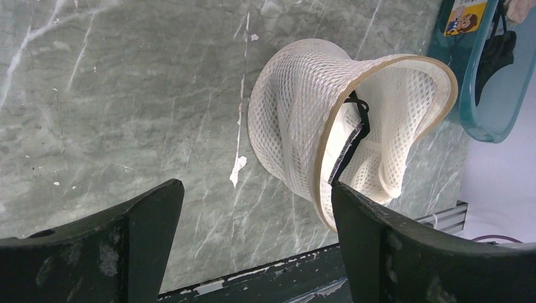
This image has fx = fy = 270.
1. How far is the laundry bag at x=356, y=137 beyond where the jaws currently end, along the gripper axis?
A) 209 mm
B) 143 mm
B
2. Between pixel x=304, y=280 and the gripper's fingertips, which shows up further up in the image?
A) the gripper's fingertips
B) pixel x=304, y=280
A
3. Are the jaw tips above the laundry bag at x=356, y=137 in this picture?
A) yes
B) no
B
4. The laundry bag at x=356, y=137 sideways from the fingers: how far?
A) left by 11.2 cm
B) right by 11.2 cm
B
